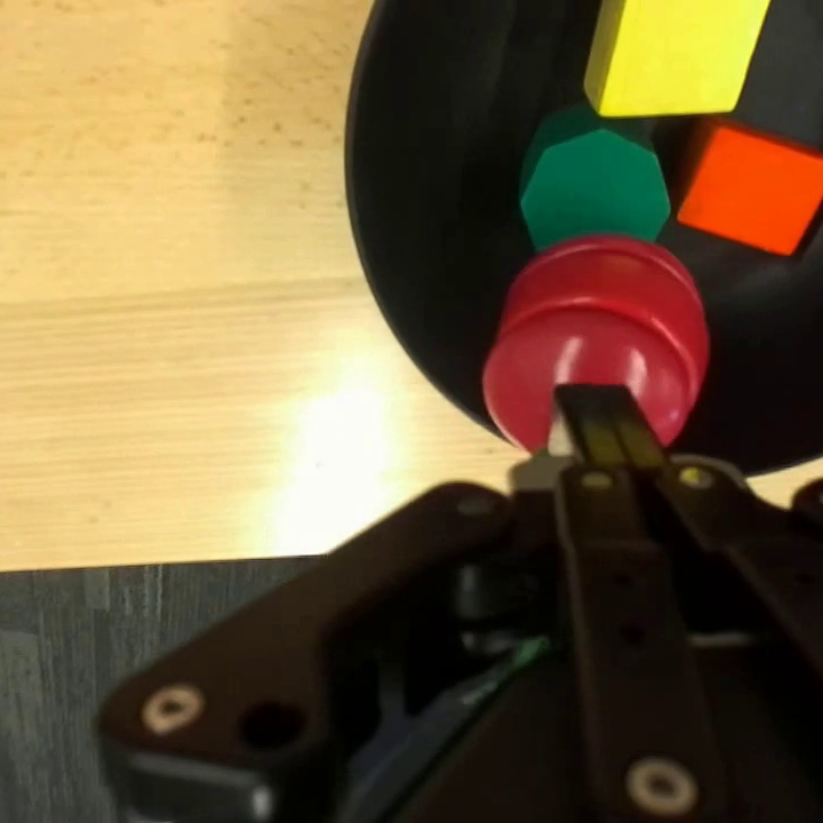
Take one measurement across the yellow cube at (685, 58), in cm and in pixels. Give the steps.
Actual size ~ 3.8 cm
Edge pixels: (590, 58), (750, 58)
Apparent size = 750 - 590 = 160 px
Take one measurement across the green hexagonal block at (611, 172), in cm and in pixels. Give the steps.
Actual size ~ 3.6 cm
Edge pixels: (521, 179), (661, 169)
Apparent size = sqrt((661 - 521)**2 + (179 - 169)**2) = 140 px
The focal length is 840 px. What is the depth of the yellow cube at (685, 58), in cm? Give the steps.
Depth = focal length * actual size / apparent size = 840 * 3.8 / 160 = 19.9 cm
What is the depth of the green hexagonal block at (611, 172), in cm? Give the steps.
Depth = focal length * actual size / apparent size = 840 * 3.6 / 140 = 21.6 cm
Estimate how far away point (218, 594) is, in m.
1.62
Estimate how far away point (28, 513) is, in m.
0.34
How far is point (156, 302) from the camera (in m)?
0.29
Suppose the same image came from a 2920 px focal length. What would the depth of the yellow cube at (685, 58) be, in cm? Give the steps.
Depth = focal length * actual size / apparent size = 2920 * 3.8 / 160 = 69.3 cm
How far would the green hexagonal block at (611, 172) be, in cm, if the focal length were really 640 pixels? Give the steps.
Depth = focal length * actual size / apparent size = 640 * 3.6 / 140 = 16.5 cm
